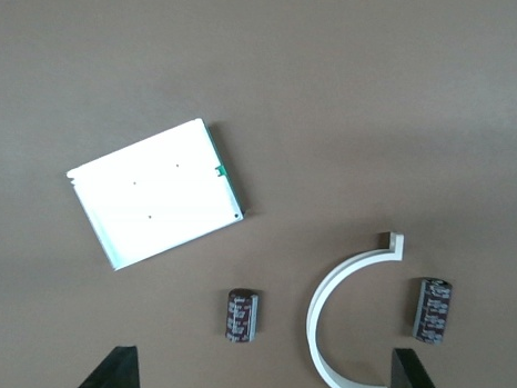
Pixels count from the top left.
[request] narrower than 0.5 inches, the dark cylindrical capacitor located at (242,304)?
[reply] no
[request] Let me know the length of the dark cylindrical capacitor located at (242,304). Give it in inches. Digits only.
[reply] 2.0
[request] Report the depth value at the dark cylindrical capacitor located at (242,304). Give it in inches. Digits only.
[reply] 16.5
